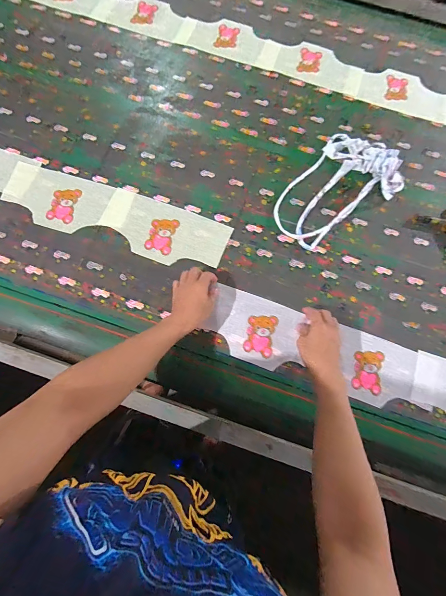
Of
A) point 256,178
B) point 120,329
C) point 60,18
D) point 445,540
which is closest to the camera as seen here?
point 120,329

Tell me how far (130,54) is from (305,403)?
38.63 inches

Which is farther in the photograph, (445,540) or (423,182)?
(445,540)

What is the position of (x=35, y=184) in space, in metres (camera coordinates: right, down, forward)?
(-0.440, -0.266, 0.660)

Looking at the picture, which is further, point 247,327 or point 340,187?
point 340,187

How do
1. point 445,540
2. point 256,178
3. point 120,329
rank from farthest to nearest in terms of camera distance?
point 445,540 > point 256,178 > point 120,329

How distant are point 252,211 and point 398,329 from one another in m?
0.411

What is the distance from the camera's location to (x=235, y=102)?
748mm

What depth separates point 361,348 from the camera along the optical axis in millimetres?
606

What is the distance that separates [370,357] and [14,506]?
0.603m

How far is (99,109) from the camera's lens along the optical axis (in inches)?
28.43

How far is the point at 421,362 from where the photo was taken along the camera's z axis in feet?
1.971

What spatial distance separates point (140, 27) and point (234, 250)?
2.347 feet

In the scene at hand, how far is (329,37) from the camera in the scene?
0.817 meters

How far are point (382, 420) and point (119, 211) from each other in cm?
71.1

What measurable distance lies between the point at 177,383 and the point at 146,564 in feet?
1.038

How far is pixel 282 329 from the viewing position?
607mm

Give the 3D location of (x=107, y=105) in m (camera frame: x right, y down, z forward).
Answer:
(-0.298, -0.493, 0.728)

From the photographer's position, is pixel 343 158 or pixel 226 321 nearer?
pixel 226 321

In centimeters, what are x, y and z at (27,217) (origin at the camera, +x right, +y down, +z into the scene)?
(-44.1, -17.9, 63.4)

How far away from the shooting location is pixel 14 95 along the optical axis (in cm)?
71.9

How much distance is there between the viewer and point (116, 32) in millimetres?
792

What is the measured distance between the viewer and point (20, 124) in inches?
27.44
